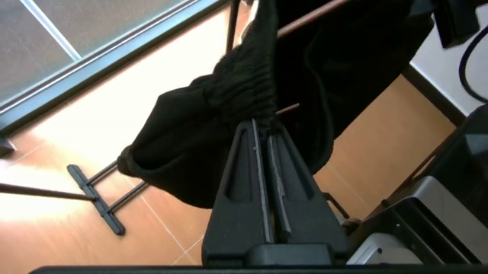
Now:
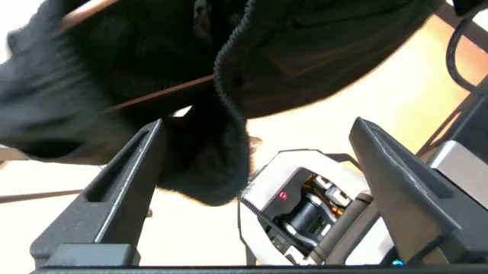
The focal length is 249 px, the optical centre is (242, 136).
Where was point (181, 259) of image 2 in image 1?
out of view
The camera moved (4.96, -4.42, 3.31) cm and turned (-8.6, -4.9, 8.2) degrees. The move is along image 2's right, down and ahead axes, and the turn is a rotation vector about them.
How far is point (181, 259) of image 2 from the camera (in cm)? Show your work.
Match in image 1: out of view, so can't triangulate
Estimated depth ≈ 111.2 cm
